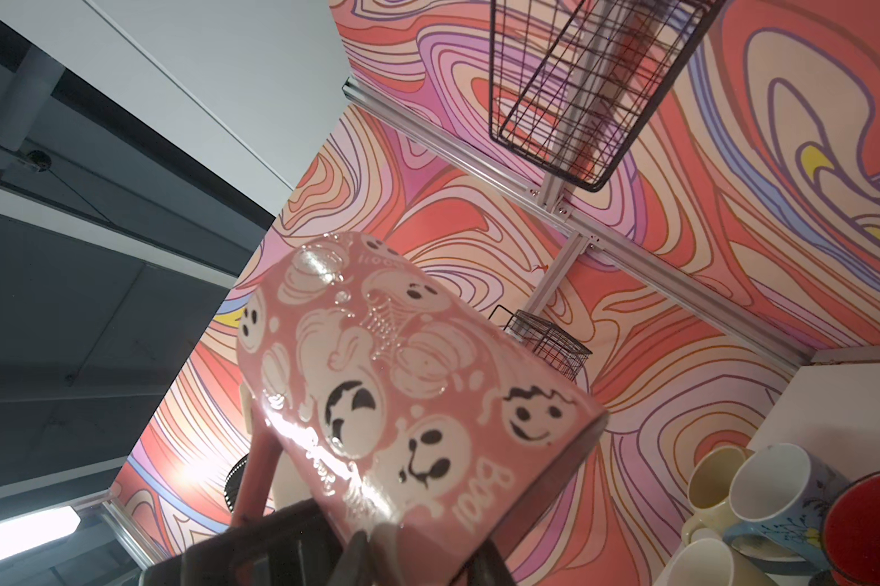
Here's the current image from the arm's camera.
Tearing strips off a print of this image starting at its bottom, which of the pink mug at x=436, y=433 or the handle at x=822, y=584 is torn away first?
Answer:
the handle
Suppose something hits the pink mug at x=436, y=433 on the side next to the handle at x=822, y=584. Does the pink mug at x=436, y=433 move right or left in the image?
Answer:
left
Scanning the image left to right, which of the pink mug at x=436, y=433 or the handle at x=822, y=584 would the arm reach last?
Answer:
the handle
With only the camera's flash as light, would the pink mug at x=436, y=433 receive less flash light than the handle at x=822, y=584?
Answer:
no
